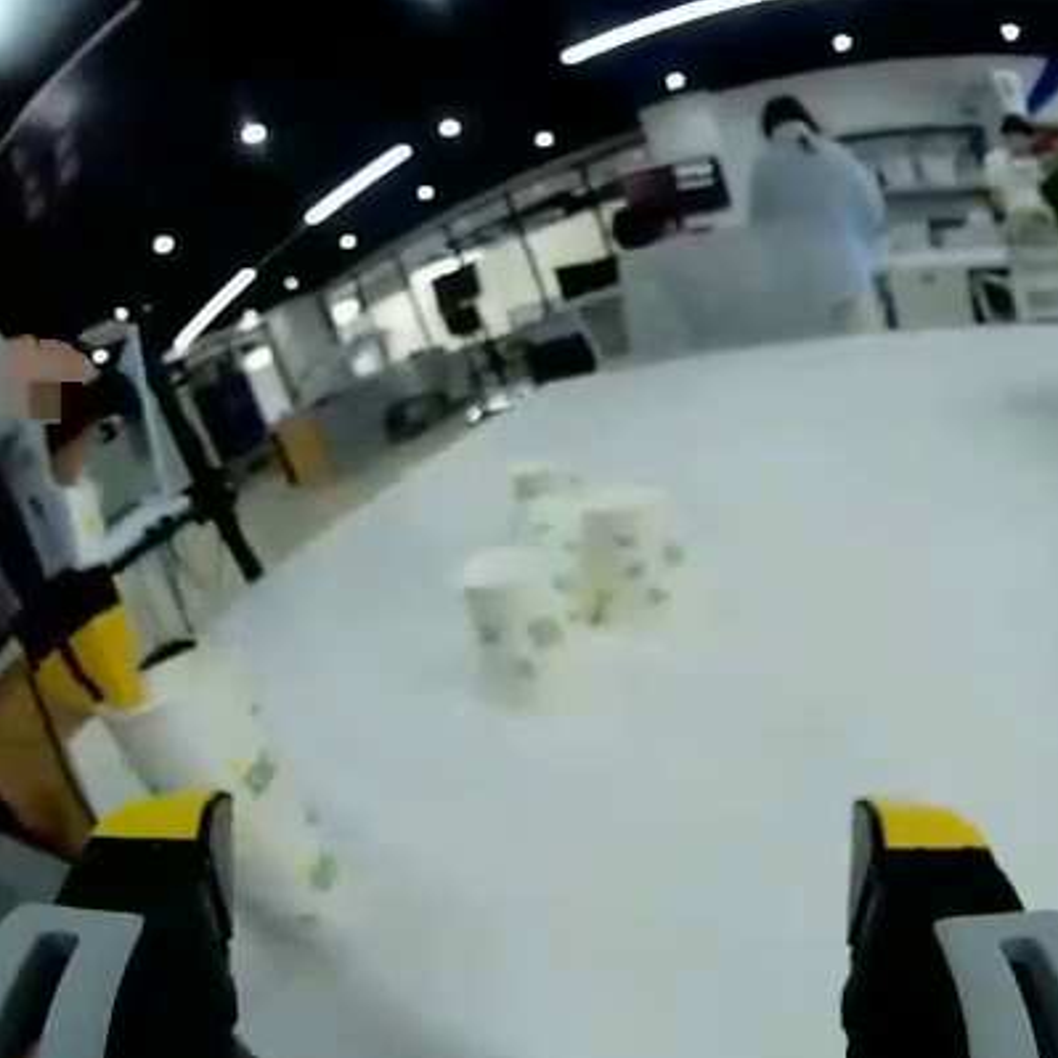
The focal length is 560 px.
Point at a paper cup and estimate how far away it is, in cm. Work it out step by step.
Location: (632, 547)
Endpoints: (633, 489), (633, 624)
Apparent span = 624 - 489 = 135 px
True span ~ 8.4 cm
Depth = focal length * true span / apparent span = 560 * 8.4 / 135 = 34.8 cm
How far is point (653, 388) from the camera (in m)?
0.938
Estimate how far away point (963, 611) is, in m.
0.245
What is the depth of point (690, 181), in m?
2.475
